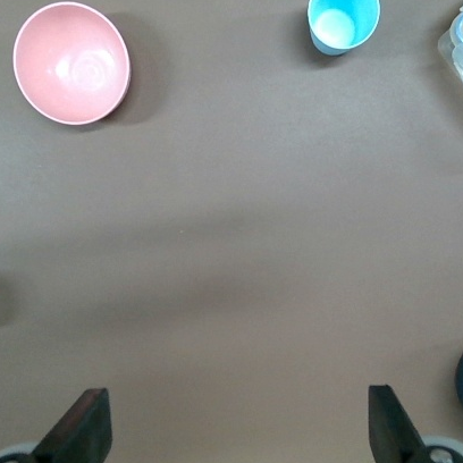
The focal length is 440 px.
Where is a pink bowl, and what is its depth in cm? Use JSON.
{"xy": [72, 68], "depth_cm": 54.8}
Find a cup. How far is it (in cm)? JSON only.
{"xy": [344, 8], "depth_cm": 52.6}
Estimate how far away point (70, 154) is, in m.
0.58
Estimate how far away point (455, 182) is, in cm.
57.2
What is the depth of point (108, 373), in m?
0.63
